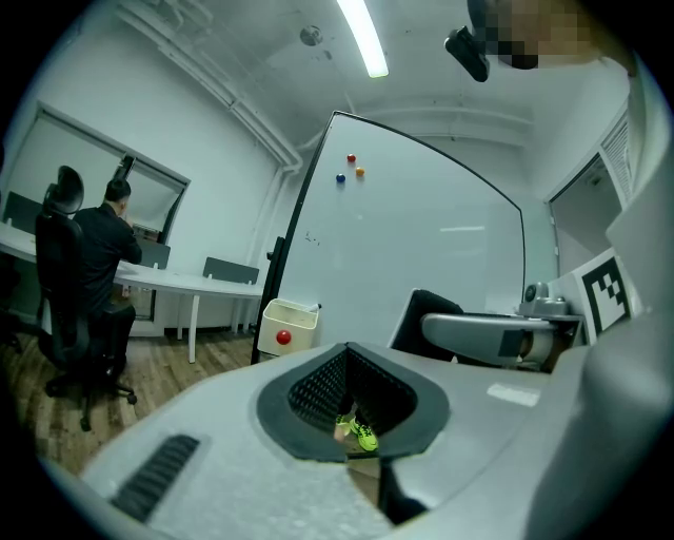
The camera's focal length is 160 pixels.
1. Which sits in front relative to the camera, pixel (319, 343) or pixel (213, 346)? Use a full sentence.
Between pixel (319, 343) and pixel (213, 346), the one more in the foreground is pixel (319, 343).
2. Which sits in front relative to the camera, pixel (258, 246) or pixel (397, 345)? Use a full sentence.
Between pixel (258, 246) and pixel (397, 345), the one more in the foreground is pixel (397, 345).
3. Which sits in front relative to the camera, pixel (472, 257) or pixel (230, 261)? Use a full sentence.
Between pixel (472, 257) and pixel (230, 261), the one more in the foreground is pixel (472, 257).
